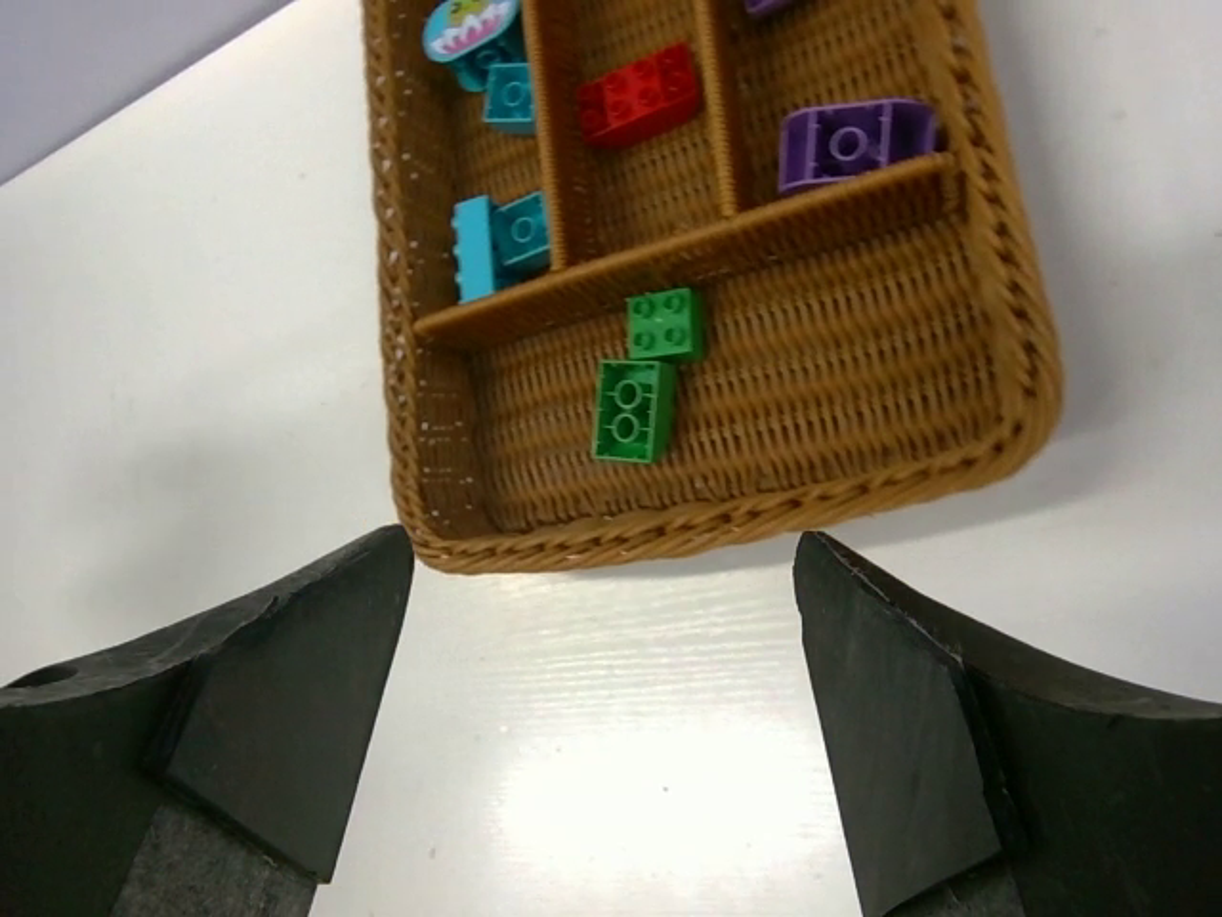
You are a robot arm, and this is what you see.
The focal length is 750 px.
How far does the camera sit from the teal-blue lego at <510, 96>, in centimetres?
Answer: 41.2
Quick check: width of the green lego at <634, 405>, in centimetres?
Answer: 3.8
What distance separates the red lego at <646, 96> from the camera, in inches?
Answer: 14.8
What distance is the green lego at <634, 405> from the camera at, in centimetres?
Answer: 35.5
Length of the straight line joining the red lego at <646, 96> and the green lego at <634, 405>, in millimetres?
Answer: 159
